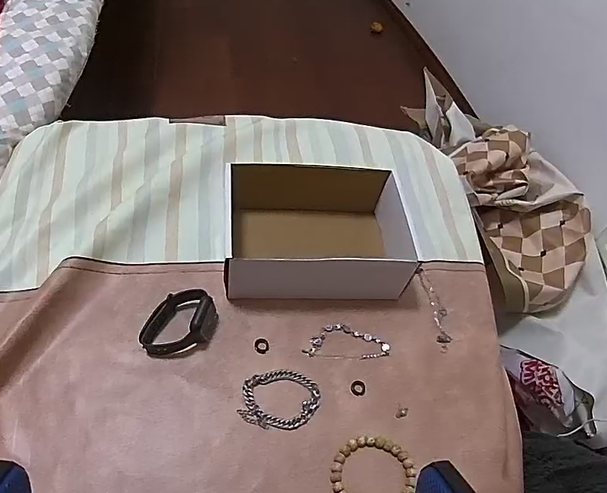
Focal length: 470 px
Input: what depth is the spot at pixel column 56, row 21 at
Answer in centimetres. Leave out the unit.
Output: 74.3
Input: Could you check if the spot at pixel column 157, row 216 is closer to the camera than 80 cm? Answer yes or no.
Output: yes
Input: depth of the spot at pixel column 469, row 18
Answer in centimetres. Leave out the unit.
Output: 133.2
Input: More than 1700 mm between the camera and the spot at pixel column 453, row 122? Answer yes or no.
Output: no
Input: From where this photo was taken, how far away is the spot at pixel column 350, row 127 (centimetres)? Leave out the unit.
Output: 64.0
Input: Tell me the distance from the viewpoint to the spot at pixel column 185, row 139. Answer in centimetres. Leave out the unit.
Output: 57.0
